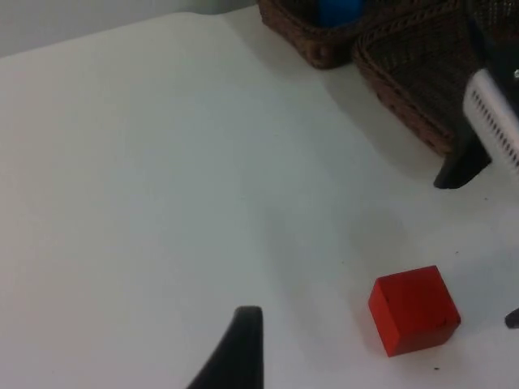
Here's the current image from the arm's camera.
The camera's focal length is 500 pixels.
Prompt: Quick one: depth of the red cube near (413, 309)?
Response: Approx. 375 millimeters

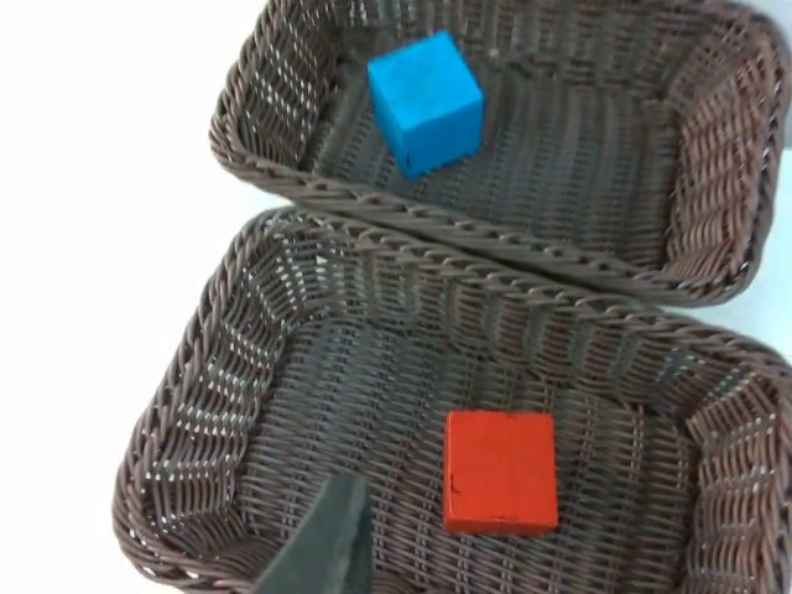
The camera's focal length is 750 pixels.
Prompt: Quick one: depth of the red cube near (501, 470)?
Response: Approx. 341 millimeters

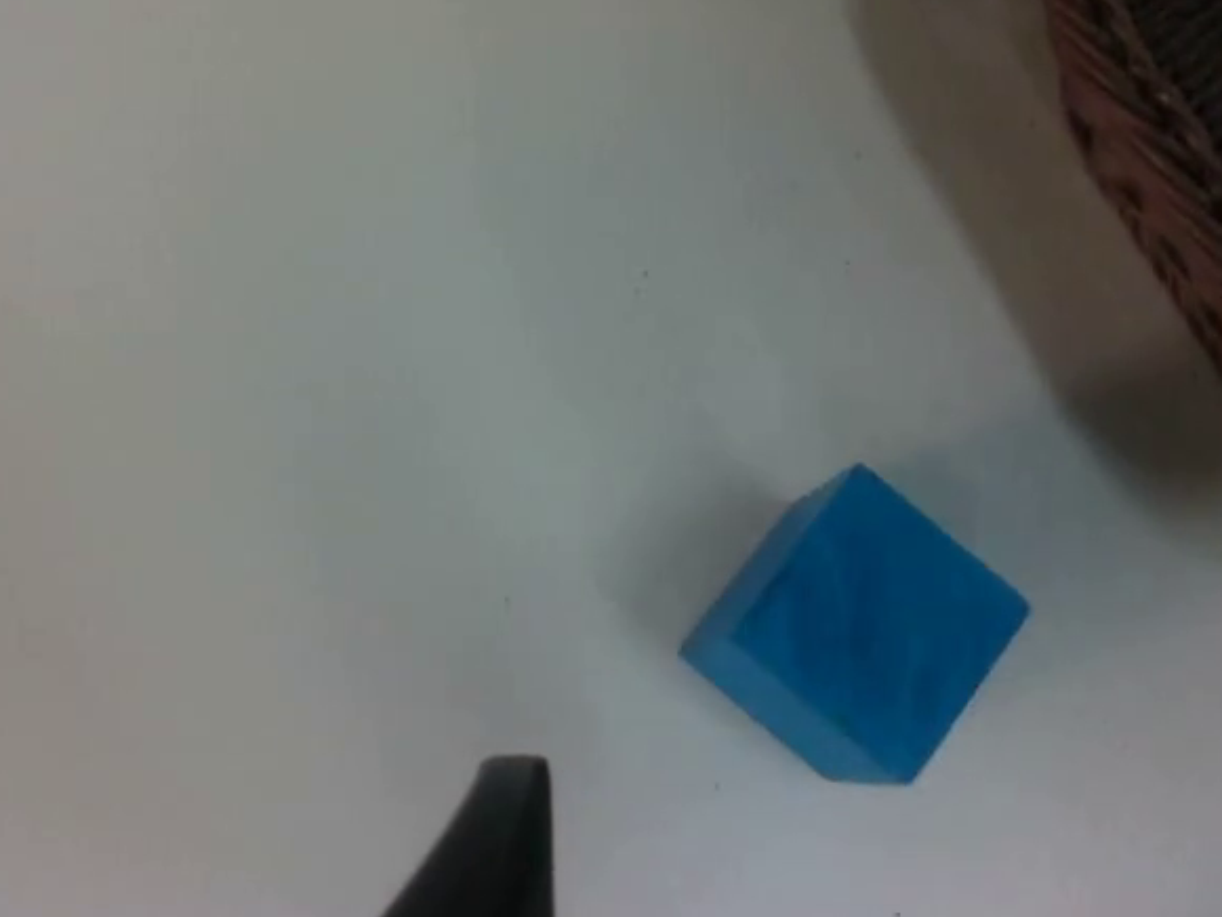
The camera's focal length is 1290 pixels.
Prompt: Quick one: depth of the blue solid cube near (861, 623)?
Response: Approx. 277 millimeters

